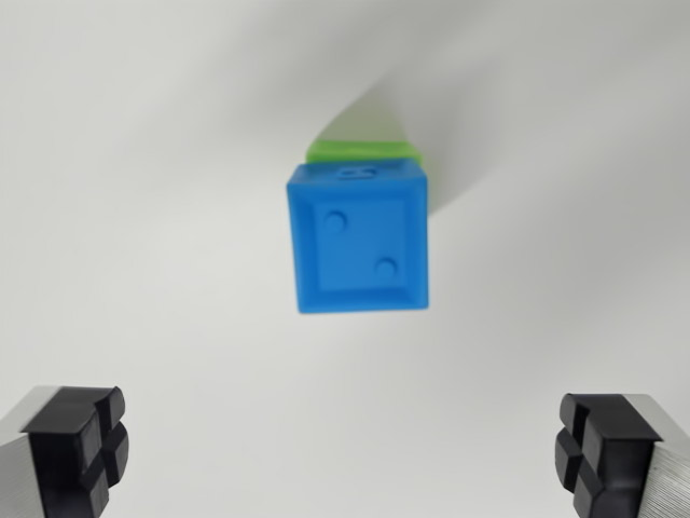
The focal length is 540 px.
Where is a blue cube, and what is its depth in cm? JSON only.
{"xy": [358, 213], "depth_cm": 21.1}
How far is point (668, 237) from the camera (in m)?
0.318
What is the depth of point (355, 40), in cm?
28.7
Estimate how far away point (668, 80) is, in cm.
29.1
